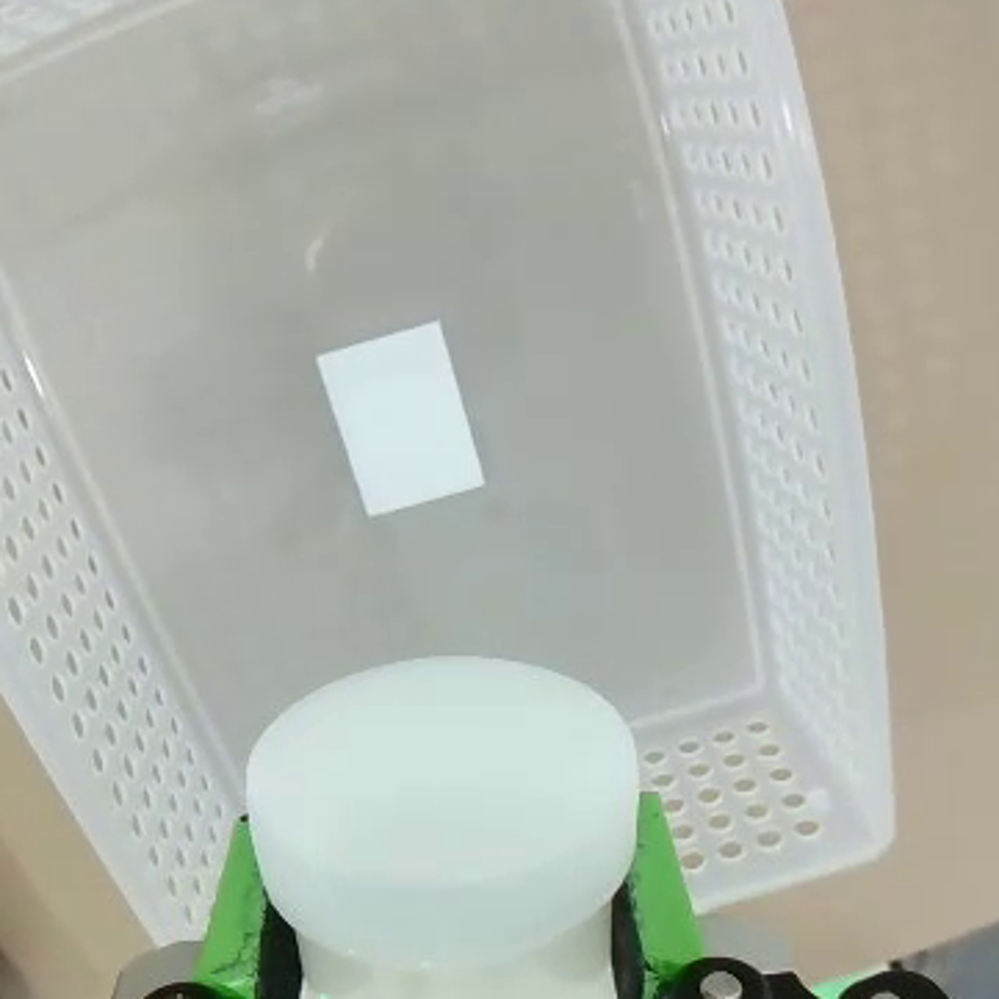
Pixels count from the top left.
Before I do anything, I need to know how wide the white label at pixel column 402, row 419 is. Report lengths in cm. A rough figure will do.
about 4 cm
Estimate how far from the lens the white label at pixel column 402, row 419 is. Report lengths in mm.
about 280 mm
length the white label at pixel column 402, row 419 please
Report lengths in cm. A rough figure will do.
about 5 cm
